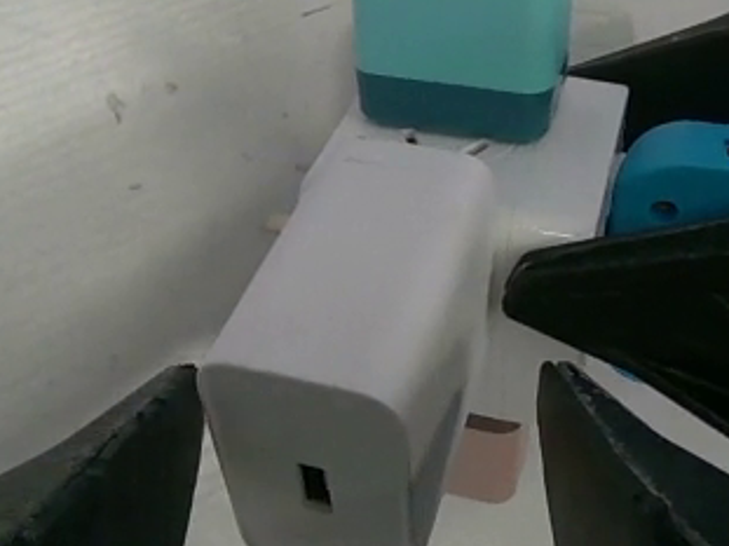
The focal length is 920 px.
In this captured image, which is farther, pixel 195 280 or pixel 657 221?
pixel 195 280

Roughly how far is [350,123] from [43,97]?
81mm

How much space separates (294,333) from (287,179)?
12.6cm

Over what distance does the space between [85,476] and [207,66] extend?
0.16 metres

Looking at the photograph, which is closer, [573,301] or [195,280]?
[573,301]

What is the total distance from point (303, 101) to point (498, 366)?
0.332 ft

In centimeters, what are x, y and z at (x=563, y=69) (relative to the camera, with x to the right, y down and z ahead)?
(4.0, -4.1, 17.9)

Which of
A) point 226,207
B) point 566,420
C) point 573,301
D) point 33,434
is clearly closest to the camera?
point 566,420

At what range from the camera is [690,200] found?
176 mm

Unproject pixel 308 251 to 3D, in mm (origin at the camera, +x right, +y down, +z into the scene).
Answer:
(-8, -3, 139)

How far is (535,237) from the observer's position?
6.54 inches

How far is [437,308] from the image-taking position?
13.5cm

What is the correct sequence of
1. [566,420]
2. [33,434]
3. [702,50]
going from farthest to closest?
[33,434] → [702,50] → [566,420]

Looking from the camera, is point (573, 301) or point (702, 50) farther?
point (702, 50)

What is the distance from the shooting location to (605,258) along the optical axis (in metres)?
0.16

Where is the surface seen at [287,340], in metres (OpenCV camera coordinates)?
(-0.010, 0.009, 0.128)

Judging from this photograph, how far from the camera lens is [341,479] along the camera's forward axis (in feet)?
0.44

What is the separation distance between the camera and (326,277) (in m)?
0.14

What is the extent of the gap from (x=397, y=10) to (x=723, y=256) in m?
0.07

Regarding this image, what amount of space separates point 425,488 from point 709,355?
0.06 m

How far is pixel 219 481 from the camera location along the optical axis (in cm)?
24.2

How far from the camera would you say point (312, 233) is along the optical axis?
14.2cm

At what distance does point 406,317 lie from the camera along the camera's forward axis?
0.427 ft
